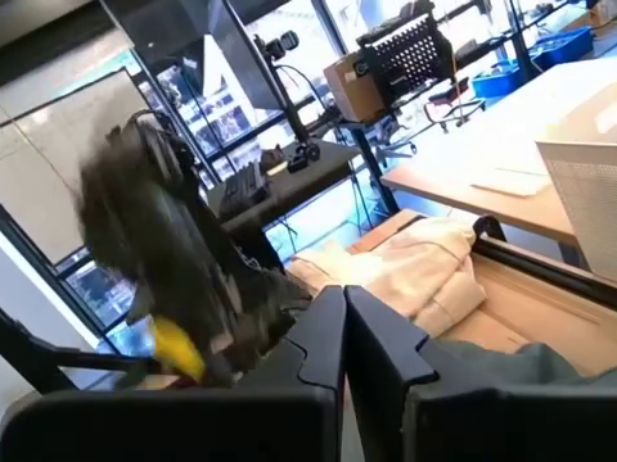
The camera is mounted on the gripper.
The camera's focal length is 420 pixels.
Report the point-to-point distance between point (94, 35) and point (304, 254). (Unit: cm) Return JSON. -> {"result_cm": 303.3}
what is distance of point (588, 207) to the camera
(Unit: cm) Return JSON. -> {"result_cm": 49.1}
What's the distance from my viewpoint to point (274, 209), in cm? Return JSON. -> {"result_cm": 116.3}
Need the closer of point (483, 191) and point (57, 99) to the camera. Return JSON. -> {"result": "point (483, 191)"}
